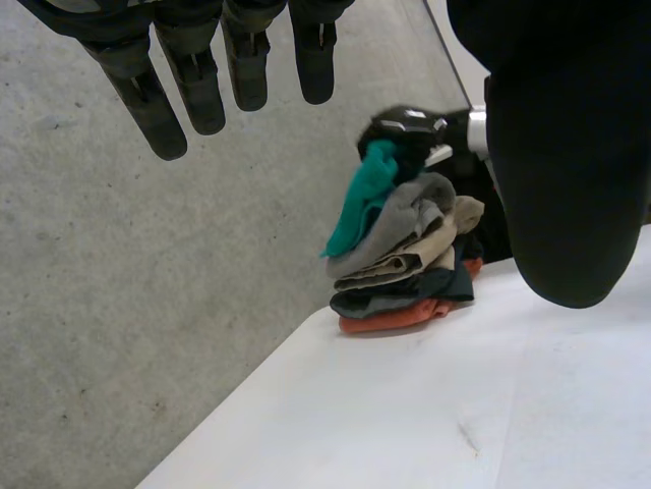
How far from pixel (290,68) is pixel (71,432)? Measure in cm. 106.7 cm
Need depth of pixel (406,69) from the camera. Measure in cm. 189.8 cm
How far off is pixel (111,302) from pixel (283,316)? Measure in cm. 37.8 cm
